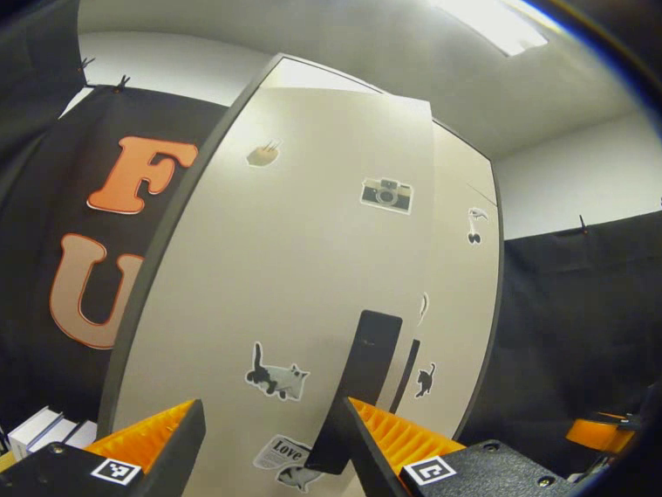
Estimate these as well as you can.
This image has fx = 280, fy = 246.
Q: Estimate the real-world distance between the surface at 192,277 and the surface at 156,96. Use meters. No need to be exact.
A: About 0.98 m, straight-line.
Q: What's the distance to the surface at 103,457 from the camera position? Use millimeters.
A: About 45 mm from the camera.
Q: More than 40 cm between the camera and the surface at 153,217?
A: yes
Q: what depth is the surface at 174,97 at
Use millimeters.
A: It's 758 mm away.
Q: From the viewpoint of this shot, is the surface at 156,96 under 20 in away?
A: no
